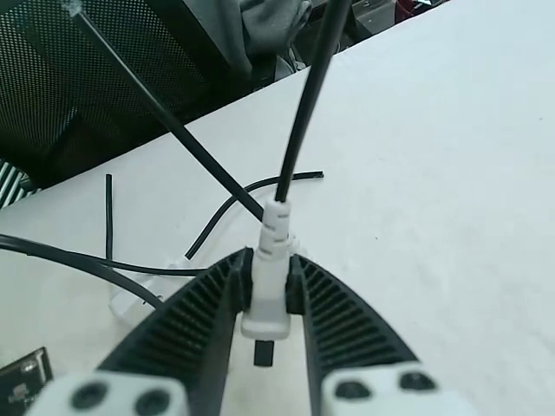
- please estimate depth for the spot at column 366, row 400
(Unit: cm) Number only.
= 7.1
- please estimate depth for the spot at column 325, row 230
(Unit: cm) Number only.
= 25.1
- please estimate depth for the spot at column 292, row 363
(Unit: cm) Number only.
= 20.9
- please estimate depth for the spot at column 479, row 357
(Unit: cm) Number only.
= 17.7
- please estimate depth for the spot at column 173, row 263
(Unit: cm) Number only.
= 28.5
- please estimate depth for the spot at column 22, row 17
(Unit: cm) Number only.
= 38.9
